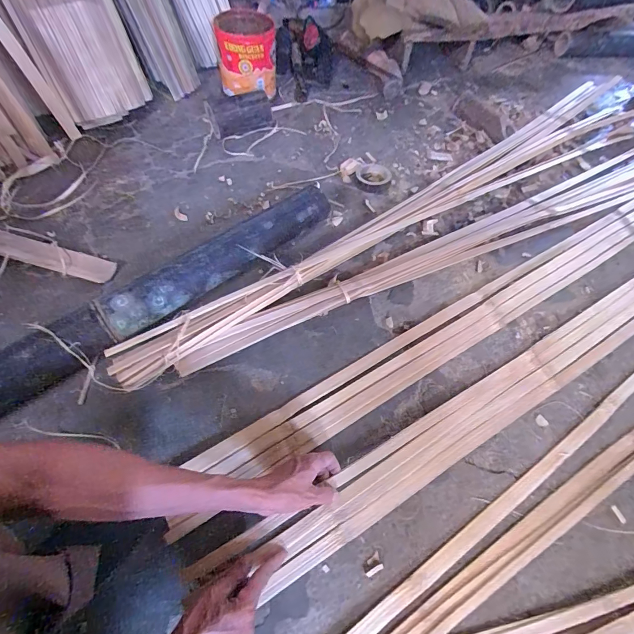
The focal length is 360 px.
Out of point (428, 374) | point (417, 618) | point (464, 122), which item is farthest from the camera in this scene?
point (464, 122)

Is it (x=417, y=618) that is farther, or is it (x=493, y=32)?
(x=493, y=32)

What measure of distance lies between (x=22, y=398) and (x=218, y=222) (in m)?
0.474

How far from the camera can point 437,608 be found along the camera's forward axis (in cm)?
44.5

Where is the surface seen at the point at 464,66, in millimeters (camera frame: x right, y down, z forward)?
(481, -811, 1209)

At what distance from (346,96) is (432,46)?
0.321 meters

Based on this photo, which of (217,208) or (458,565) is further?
(217,208)

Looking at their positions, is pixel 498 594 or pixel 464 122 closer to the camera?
pixel 498 594

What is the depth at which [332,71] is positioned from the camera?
3.639ft

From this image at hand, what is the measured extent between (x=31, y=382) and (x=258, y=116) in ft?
2.500

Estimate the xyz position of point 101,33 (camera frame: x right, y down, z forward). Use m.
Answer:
(-0.464, -0.607, 0.817)

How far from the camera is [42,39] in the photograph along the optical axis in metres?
0.811

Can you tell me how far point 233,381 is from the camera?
1.989ft

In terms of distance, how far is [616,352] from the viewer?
0.676m

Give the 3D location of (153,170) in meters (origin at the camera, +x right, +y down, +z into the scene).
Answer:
(-0.378, -0.337, 0.862)

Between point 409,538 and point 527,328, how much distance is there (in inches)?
17.95

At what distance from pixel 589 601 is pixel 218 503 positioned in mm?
509

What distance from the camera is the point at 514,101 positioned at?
112.5cm

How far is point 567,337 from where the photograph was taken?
683 mm

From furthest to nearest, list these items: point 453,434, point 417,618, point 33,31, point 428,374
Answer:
1. point 33,31
2. point 428,374
3. point 453,434
4. point 417,618

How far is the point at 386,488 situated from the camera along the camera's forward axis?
52.1 centimetres

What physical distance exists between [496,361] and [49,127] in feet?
3.688

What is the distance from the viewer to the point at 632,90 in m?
1.207
